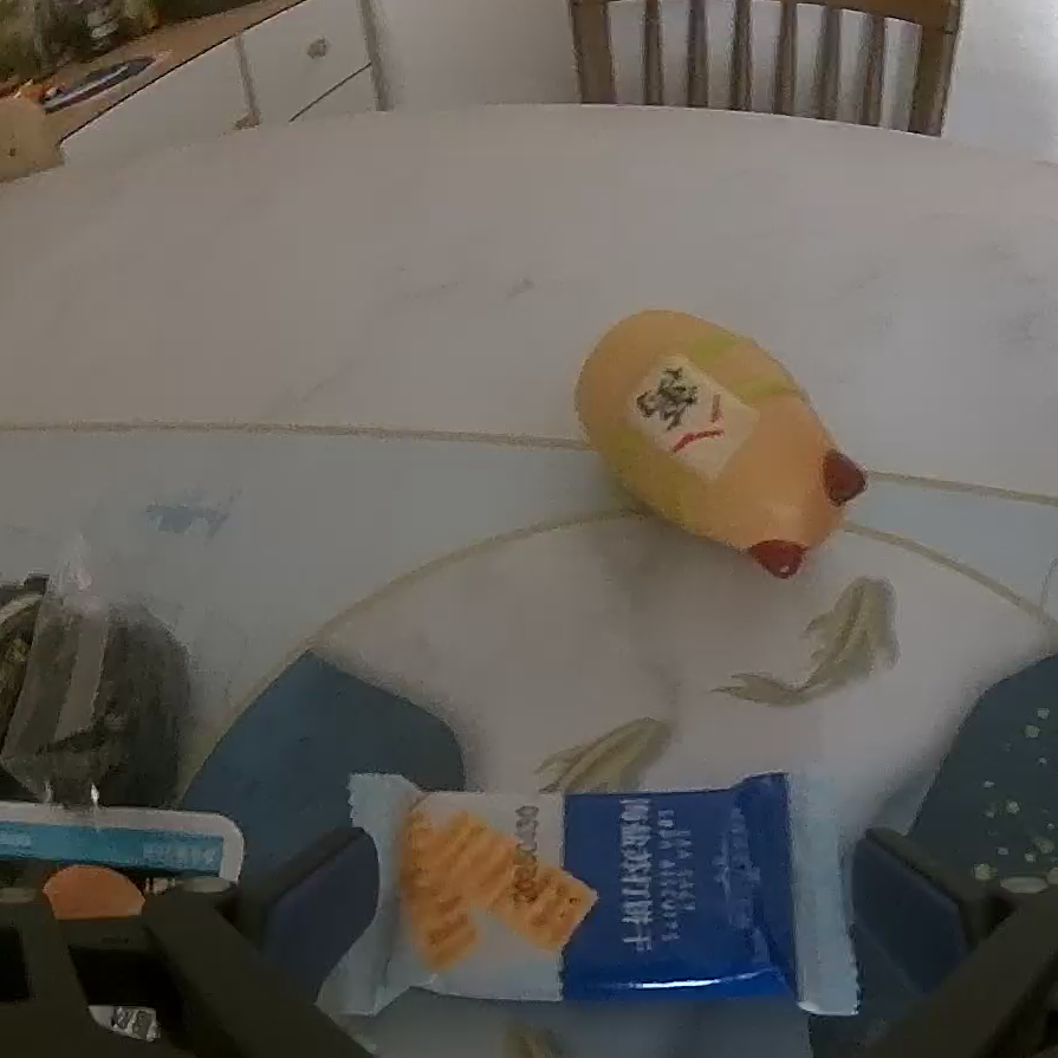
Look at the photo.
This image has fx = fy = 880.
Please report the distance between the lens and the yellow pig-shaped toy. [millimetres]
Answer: 192 millimeters.
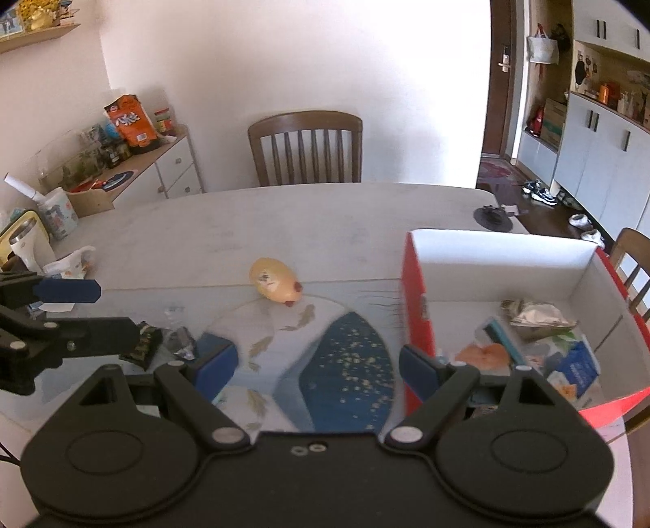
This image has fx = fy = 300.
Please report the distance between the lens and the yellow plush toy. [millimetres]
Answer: 367 millimeters.
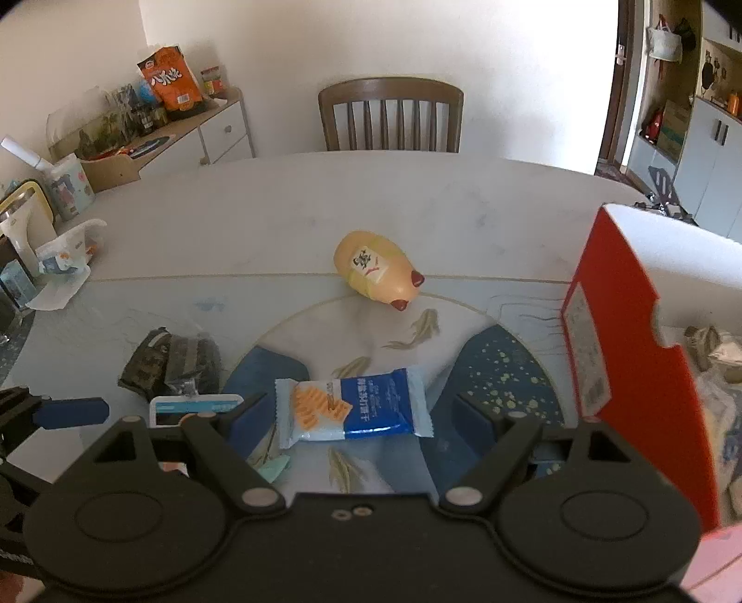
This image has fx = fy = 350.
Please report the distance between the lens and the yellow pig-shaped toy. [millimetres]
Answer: 252 millimeters.
